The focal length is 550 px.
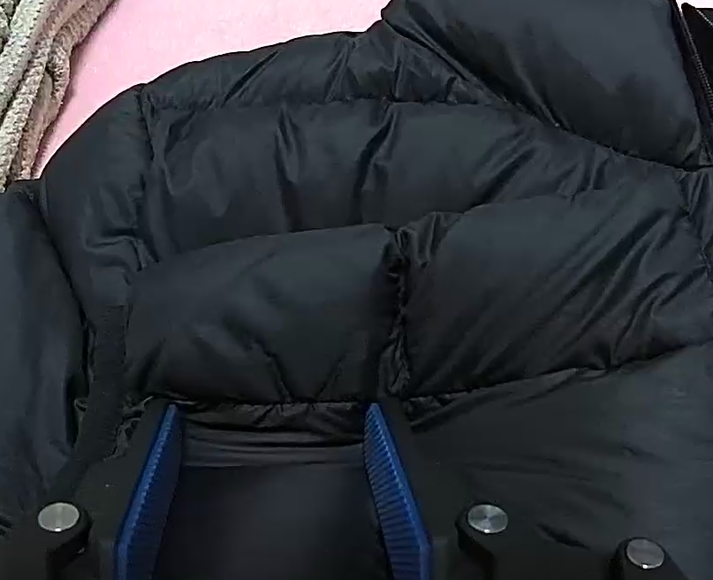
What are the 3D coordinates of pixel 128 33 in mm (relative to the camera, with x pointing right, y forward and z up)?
(-122, 257, 143)

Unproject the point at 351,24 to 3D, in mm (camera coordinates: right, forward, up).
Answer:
(1, 236, 125)

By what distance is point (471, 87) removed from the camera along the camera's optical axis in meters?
0.140

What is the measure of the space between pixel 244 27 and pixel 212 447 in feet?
0.699

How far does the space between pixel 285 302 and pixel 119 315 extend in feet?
0.136

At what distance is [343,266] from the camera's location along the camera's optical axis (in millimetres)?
111

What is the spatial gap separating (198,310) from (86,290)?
3.5 cm

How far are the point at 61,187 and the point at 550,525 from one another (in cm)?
14.6

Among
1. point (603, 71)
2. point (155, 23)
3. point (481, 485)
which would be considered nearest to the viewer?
point (481, 485)

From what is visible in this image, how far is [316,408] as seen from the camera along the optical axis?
112mm

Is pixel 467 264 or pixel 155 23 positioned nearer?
pixel 467 264

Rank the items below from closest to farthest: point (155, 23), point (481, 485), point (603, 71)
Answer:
point (481, 485), point (603, 71), point (155, 23)

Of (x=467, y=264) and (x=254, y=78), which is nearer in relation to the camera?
(x=467, y=264)

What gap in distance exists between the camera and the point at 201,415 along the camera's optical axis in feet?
0.369

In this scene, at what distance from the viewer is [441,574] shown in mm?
69

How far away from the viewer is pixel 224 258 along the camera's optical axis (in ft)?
0.378

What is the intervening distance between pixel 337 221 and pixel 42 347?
0.075 meters

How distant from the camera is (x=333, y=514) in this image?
0.104 metres

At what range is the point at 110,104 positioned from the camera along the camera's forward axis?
142 mm

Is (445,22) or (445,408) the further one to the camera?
(445,22)

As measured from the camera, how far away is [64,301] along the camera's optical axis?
120 mm

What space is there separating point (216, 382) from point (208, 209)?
0.137 feet

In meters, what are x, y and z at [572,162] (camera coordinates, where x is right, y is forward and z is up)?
(0.054, 0.125, 0.031)
